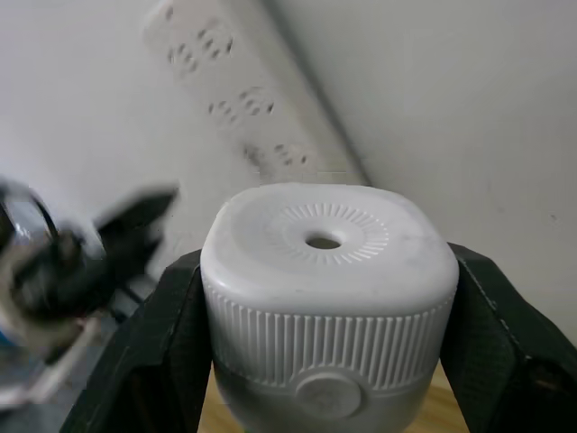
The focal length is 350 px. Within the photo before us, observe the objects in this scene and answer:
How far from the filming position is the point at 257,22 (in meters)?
0.204

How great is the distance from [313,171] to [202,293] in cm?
18.5

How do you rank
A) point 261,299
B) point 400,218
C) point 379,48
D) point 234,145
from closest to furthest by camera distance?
1. point 261,299
2. point 400,218
3. point 379,48
4. point 234,145

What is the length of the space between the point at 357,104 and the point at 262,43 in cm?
6.9

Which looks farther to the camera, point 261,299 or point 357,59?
point 357,59

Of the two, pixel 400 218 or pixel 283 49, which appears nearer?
pixel 400 218

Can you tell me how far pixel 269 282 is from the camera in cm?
6.5

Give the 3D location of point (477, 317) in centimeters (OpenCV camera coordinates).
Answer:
(3.7, 2.0, 6.9)

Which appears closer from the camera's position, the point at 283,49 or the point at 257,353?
the point at 257,353

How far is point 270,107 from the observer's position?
0.225 meters

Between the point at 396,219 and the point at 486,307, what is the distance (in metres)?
0.031

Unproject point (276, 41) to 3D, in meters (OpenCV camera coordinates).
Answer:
(-0.007, -0.108, 0.213)

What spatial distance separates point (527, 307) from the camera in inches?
2.54

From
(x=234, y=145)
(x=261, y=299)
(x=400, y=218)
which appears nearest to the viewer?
(x=261, y=299)

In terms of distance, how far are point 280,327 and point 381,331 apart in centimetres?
1.8

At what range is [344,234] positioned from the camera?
86mm

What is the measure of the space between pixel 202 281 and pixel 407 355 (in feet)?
0.149

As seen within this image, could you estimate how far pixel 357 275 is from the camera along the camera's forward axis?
68mm

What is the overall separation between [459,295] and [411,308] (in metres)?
0.019

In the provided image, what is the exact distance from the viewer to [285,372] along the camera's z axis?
0.068m

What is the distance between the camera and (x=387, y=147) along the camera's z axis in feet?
0.775

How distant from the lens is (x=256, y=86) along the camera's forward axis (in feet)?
0.713

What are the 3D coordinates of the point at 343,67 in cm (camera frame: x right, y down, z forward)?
(3.4, -9.0, 21.0)
